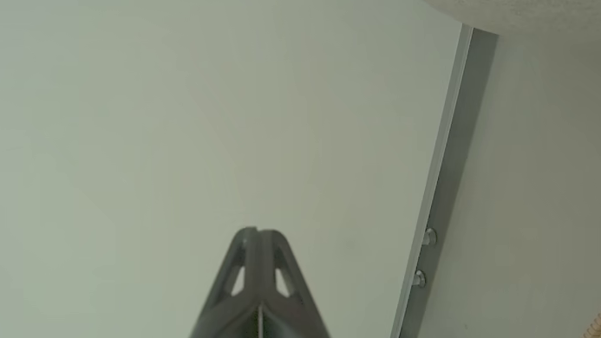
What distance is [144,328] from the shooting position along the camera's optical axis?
0.770 metres

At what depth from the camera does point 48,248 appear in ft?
2.172

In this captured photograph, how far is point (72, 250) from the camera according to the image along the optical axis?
2.217ft

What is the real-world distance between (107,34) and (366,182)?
0.470 meters

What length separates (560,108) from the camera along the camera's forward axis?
1.998ft

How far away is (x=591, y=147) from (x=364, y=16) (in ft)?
1.104

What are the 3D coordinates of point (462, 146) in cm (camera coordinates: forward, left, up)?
(80.1, -28.4, 3.9)

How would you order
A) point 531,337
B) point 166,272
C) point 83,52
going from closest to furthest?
point 83,52
point 531,337
point 166,272

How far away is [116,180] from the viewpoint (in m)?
0.652

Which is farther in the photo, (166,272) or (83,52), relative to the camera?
(166,272)

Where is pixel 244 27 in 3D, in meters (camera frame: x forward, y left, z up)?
(0.614, 0.081, 0.200)

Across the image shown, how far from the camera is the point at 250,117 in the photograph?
66.5 centimetres

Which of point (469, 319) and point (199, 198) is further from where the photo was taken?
point (469, 319)

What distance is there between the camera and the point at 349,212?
770mm

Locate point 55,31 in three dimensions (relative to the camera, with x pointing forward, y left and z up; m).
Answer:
(0.557, 0.334, 0.190)

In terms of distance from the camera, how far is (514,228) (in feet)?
2.245

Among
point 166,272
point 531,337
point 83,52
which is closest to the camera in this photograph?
point 83,52

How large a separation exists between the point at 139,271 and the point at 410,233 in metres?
0.503

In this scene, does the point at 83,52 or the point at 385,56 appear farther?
the point at 385,56

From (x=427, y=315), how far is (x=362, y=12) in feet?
2.066

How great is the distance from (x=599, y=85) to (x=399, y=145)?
0.272 m

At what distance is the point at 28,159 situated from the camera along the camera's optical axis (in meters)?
0.604

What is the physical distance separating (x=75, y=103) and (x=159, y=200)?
19.7cm
